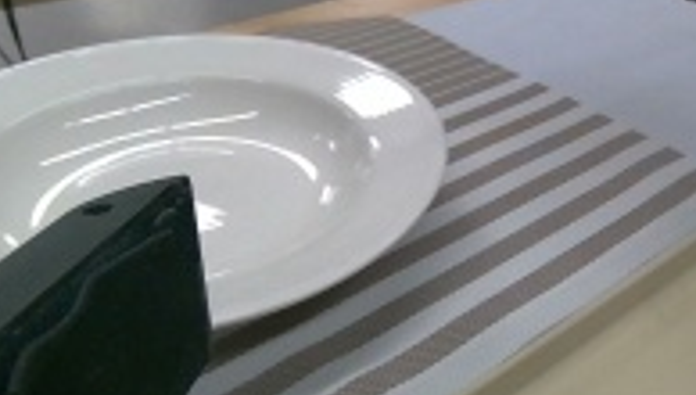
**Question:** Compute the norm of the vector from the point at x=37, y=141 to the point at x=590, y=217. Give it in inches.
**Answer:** 9.2 in or so.

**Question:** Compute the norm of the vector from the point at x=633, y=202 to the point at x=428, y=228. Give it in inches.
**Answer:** 3.7 in or so.

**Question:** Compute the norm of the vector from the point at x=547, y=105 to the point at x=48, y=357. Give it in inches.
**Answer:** 14.7 in or so.

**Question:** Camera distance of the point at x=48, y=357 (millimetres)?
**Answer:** I'd say 70 mm.

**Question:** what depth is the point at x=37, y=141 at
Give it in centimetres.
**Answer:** Roughly 35.5 cm.

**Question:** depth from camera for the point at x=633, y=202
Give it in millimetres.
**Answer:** Looks like 332 mm.

